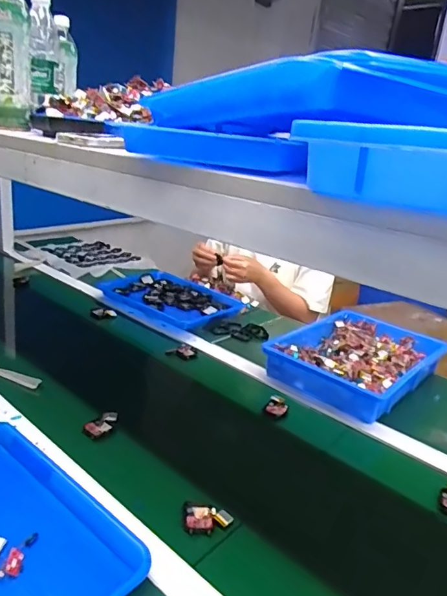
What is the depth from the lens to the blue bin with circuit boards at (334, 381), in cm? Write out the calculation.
Edges: (269, 340), (414, 390)
True size across the view ≈ 32.1 cm
Size in the image = sqrt((414 - 269)^2 + (390 - 340)^2) = 153 px
Focal length ≈ 470 px
Distance from the camera = focal length * true size / size in the image = 470 * 32.1 / 153 = 98.6 cm
